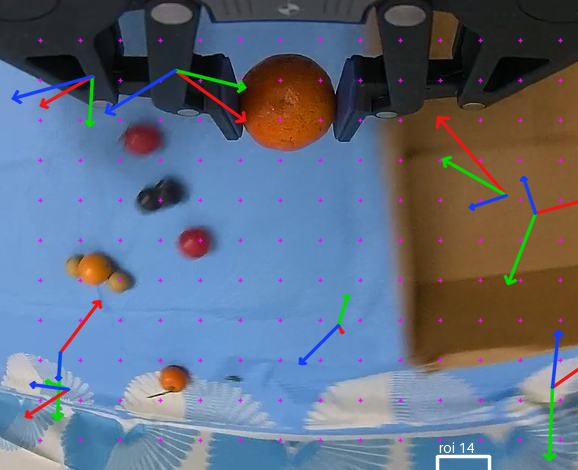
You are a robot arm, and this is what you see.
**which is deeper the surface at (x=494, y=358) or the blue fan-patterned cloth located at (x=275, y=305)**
the blue fan-patterned cloth located at (x=275, y=305)

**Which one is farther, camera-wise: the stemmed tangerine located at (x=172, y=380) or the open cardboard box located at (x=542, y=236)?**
the stemmed tangerine

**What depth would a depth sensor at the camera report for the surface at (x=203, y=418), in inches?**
approx. 21.3 inches

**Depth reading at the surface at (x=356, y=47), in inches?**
approx. 11.3 inches

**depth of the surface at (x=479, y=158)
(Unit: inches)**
approx. 11.5 inches

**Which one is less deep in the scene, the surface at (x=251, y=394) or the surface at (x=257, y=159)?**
the surface at (x=257, y=159)

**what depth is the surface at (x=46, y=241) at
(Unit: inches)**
approx. 16.8 inches

